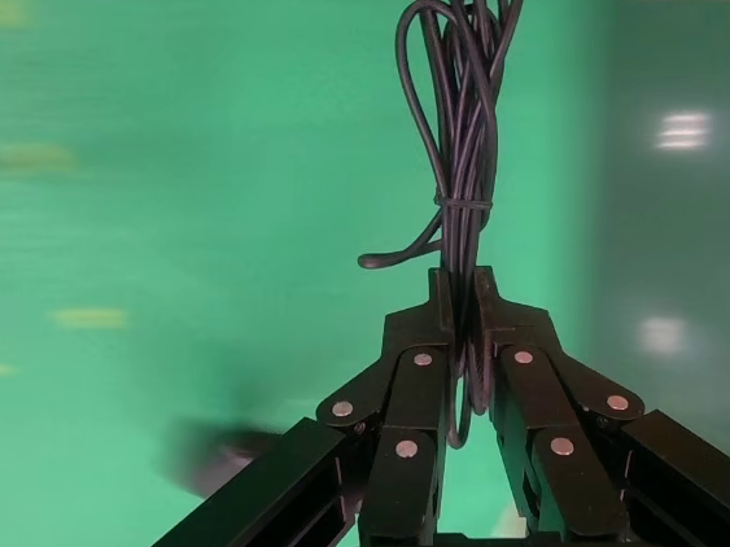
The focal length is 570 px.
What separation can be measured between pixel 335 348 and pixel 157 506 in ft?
0.457

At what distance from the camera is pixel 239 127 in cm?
31.6

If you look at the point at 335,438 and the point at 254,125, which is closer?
the point at 335,438

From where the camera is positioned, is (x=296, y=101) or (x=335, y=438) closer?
(x=335, y=438)

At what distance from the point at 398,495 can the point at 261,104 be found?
276mm

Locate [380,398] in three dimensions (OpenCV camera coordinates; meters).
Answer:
(0.003, 0.023, 0.104)

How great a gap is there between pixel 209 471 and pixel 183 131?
0.202 m

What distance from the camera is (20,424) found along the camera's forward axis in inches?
11.86

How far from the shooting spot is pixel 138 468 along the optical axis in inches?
13.20

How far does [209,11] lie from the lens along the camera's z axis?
0.295m

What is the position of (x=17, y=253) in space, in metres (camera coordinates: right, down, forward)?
(-0.163, -0.009, 0.285)

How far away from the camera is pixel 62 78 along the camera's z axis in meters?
0.275

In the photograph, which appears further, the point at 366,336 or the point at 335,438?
the point at 366,336

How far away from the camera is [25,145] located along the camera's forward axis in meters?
0.275

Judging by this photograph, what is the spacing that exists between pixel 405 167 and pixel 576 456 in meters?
0.304

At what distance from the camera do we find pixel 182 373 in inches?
13.19

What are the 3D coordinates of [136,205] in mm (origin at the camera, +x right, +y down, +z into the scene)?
(-115, -35, 303)

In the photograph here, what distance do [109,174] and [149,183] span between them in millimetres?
19

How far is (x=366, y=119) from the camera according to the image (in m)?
0.349

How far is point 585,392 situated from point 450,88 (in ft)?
0.250

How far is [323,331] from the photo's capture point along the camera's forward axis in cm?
37.0
